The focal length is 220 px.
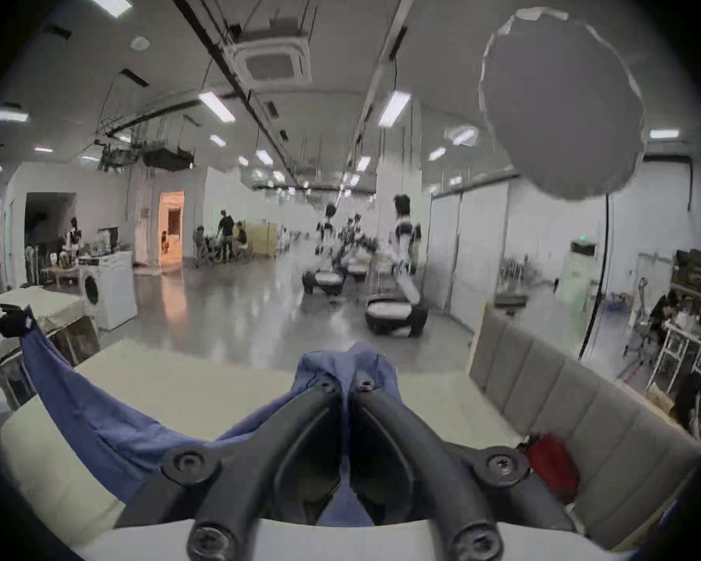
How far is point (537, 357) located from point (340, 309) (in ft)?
9.269

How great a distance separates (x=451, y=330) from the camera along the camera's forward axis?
2.627 metres

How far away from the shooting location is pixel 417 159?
5.207m

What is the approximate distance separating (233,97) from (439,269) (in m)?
4.866

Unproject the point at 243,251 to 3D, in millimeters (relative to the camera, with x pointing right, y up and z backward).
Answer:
(-3476, 954, -6727)

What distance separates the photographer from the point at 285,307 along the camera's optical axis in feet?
10.617

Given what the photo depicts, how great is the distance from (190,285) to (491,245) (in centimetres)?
519.7

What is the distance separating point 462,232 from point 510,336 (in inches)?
98.03

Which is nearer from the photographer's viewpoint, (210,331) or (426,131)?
(210,331)

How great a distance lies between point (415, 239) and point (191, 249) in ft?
21.171

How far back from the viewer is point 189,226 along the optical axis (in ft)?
18.159

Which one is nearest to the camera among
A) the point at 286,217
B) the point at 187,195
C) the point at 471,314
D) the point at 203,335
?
the point at 203,335

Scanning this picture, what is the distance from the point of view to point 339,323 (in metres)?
2.812

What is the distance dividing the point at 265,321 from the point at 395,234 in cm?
190.4

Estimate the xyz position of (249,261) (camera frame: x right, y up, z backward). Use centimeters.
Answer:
(-322.7, 59.7, -669.2)

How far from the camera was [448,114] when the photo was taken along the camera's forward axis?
195.24 inches

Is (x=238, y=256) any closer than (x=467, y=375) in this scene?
No

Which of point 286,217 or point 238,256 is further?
point 286,217

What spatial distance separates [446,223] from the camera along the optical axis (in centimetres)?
331.6

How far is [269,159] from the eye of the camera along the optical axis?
6.448 meters

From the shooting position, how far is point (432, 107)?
4.772 metres

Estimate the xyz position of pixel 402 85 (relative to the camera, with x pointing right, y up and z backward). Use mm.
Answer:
(1294, 4750, -3982)

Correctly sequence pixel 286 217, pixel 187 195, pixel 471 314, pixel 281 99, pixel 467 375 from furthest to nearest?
1. pixel 286 217
2. pixel 187 195
3. pixel 281 99
4. pixel 471 314
5. pixel 467 375
